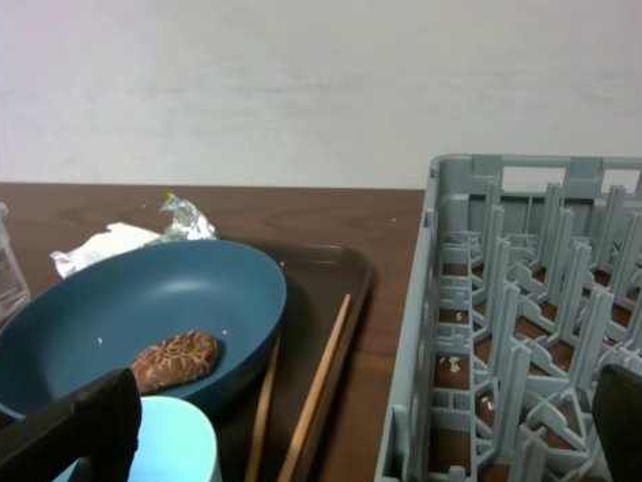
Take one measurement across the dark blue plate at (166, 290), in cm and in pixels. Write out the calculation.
Physical span ≈ 19.2 cm
Edges: (0, 332), (276, 324)
Span in the image = sqrt((276 - 0)^2 + (332 - 324)^2) = 276 px
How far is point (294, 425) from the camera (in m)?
0.288
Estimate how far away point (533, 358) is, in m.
0.315
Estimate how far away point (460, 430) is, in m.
0.274
